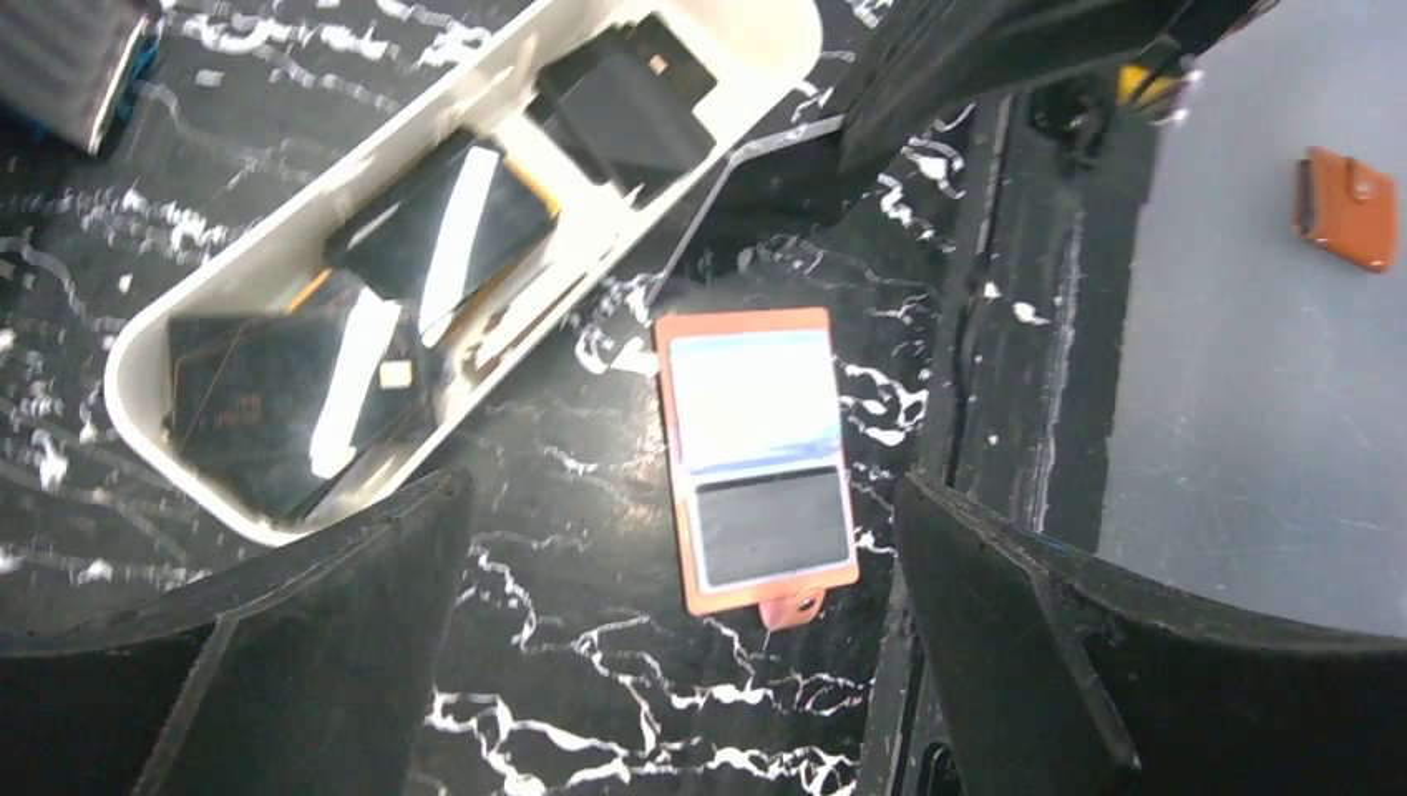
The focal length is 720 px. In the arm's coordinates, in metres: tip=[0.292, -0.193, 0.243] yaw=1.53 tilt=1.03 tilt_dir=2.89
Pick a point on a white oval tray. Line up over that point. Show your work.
White oval tray: at (754, 40)
Going straight down, the gripper lands at: (533, 489)
Error right in the picture ≈ 0.105 m
Error up in the picture ≈ 0.242 m
Picture right, in the arm's axes = (cos(yaw), sin(yaw)) = (cos(1.53), sin(1.53)) = (0.041, 0.999)
Picture up, in the arm's axes = (-sin(yaw), cos(yaw)) = (-0.999, 0.041)
Move = error right × picture right + error up × picture up = 0.105 × (0.041, 0.999) + 0.242 × (-0.999, 0.041) = (-0.237, 0.115) m
Target = tip + move = (0.292, -0.193) + (-0.237, 0.115) = (0.055, -0.078) m
Length of the move = √((-0.237)² + 0.115²) = 0.263 m
Lined up before the move (within 0.02 m)? 0.263 ≥ 0.02, so no
